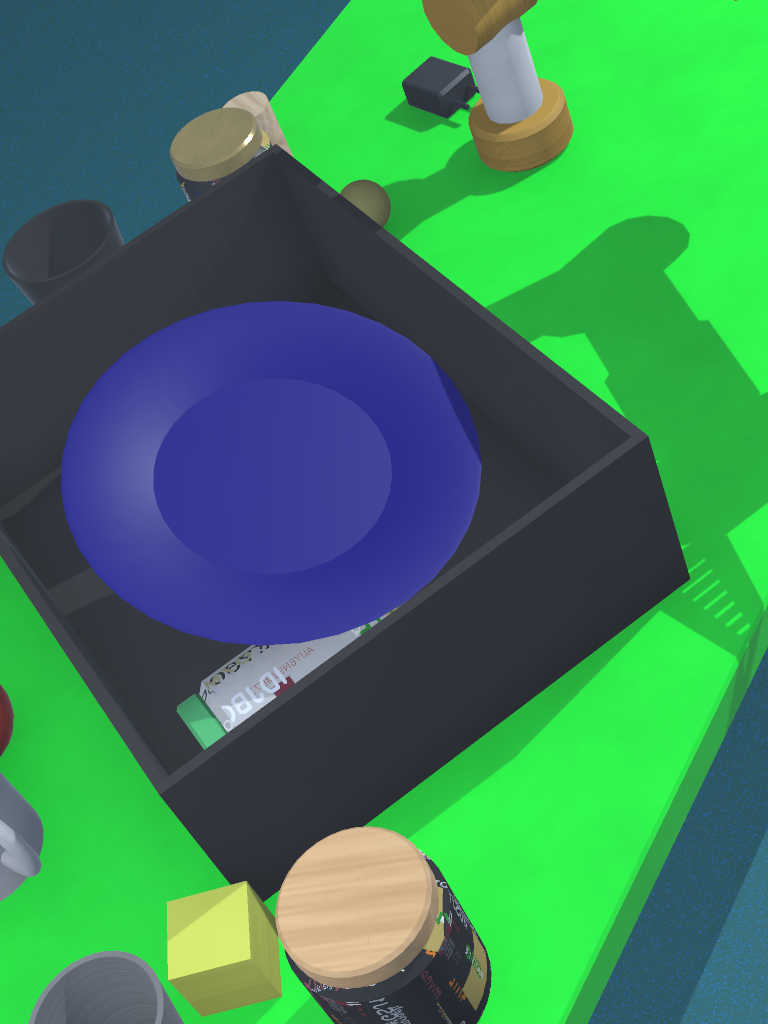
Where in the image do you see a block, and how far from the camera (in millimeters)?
[223, 949], 816 millimeters

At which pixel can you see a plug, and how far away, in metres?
(440, 87), 1.266 metres

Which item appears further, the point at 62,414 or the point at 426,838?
the point at 62,414

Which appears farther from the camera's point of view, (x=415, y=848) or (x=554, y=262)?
(x=554, y=262)

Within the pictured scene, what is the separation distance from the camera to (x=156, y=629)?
1025mm

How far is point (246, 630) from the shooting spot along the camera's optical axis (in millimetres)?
867

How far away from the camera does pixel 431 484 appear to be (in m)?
0.922

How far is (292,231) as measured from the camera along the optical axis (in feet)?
3.778

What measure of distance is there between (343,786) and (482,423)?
0.286m

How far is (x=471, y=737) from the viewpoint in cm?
89.8

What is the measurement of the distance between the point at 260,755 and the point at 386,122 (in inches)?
25.52

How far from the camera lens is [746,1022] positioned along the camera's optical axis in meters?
1.465

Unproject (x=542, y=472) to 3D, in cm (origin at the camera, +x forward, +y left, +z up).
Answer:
(100.9, -9.6, 2.4)

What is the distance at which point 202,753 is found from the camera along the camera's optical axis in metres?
0.800

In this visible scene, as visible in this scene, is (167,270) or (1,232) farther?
(1,232)

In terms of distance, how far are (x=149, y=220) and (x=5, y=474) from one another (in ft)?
4.863

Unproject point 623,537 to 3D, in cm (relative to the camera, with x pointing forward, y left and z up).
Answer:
(87.4, -12.6, -1.3)

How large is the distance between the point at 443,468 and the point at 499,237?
29.8 cm

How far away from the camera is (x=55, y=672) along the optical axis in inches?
40.67
